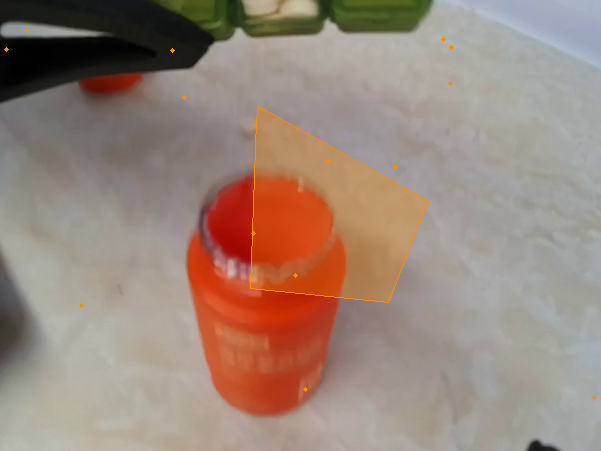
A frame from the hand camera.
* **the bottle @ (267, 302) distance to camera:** 14.2cm
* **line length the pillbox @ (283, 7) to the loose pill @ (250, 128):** 19.3cm
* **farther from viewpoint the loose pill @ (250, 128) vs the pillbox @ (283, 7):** The loose pill
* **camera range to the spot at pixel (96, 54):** 13.5cm
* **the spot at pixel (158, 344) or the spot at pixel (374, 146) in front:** The spot at pixel (158, 344)
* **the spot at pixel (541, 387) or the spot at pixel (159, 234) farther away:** The spot at pixel (159, 234)
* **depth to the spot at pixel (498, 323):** 24.8cm
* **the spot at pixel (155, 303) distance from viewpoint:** 24.2cm
